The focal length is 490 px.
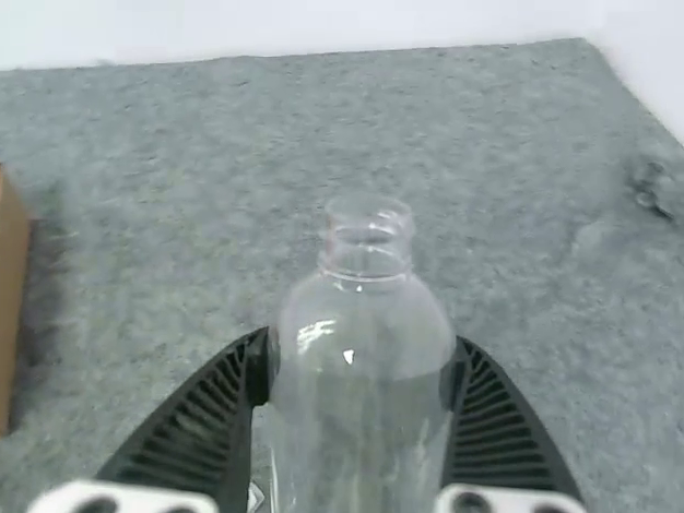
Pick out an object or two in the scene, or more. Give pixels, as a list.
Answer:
- clear bottle [364,309]

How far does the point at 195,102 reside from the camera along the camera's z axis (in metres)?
0.433

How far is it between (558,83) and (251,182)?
331 mm

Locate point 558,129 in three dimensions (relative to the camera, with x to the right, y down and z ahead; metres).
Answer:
(0.199, -0.117, 0.450)

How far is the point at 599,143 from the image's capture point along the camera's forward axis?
44.4 centimetres

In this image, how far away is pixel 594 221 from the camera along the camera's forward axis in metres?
0.387

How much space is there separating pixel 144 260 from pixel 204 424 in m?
0.266

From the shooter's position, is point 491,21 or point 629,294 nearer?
point 629,294

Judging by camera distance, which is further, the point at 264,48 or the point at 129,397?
the point at 264,48

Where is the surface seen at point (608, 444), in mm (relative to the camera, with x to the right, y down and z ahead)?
(156, 110, 287)

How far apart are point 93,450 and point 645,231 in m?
0.407

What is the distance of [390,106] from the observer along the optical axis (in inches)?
17.78

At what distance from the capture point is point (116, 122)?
411 mm

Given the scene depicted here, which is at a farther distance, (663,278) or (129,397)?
(663,278)

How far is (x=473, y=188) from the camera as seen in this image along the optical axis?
1.306ft

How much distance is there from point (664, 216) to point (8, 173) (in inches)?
20.11

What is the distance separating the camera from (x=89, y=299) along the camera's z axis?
31.7 cm

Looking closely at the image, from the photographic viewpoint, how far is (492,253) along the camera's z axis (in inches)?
14.20
